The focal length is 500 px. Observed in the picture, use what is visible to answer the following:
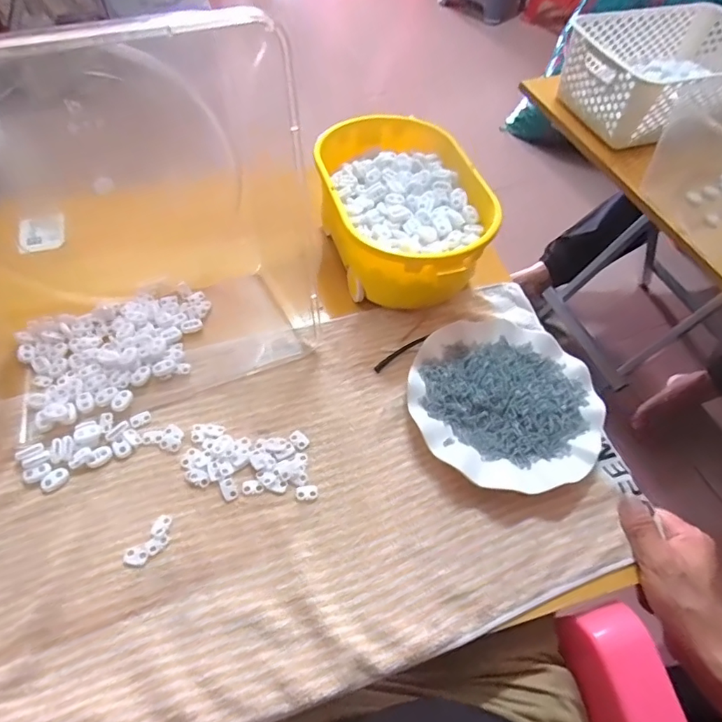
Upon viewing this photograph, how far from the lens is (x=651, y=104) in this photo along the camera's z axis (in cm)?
71.5

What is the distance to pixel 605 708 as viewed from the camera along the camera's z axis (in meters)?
0.40

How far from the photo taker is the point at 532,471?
0.47 meters

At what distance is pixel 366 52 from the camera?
2.26m

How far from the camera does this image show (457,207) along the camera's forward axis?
552mm

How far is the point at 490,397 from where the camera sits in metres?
0.49

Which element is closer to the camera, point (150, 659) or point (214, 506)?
point (150, 659)

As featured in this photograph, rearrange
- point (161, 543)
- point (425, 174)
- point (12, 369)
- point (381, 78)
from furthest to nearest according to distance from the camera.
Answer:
point (381, 78), point (425, 174), point (12, 369), point (161, 543)

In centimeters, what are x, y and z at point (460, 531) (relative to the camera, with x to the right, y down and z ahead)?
(8.6, 14.8, 43.8)

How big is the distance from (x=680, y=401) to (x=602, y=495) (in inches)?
32.36

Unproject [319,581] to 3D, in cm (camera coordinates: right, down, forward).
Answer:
(-3.3, 17.6, 40.3)

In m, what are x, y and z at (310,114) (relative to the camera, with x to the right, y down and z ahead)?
(-0.211, -1.040, 2.129)

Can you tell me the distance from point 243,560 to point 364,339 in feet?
0.80

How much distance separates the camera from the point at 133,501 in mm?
430

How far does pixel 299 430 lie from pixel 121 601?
19.4 cm

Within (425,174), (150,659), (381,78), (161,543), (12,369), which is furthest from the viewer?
(381,78)

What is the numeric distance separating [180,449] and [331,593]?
18.4 centimetres

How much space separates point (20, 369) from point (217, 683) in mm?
340

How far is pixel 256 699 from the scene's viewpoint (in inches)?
14.12

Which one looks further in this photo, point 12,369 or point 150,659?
point 12,369

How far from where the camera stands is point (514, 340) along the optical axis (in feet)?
1.75

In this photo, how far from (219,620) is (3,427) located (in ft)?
0.83

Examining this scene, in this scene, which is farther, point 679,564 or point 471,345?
point 471,345
